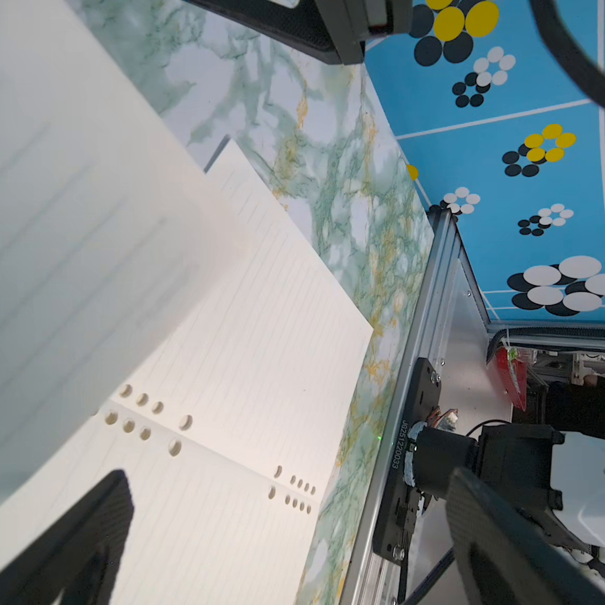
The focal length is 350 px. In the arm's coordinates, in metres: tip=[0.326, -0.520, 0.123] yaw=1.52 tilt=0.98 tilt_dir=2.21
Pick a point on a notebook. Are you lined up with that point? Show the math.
Notebook: at (219, 427)
Where the gripper would land, going straight down: (121, 423)
Error right in the picture: about 0.057 m
Error up in the picture: about -0.014 m
Picture right, in the arm's axes = (cos(yaw), sin(yaw)) = (cos(1.52), sin(1.52)) = (0.051, 0.999)
Picture up, in the arm's axes = (-sin(yaw), cos(yaw)) = (-0.999, 0.051)
Move = error right * picture right + error up * picture up = 0.057 * (0.051, 0.999) + (-0.014) * (-0.999, 0.051) = (0.017, 0.056) m
Goal = tip + move = (0.326, -0.520) + (0.017, 0.056) = (0.343, -0.464) m
Distance to move = sqrt(0.017^2 + 0.056^2) = 0.059 m
Lined up (within 0.02 m)? 0.059 >= 0.02, so no
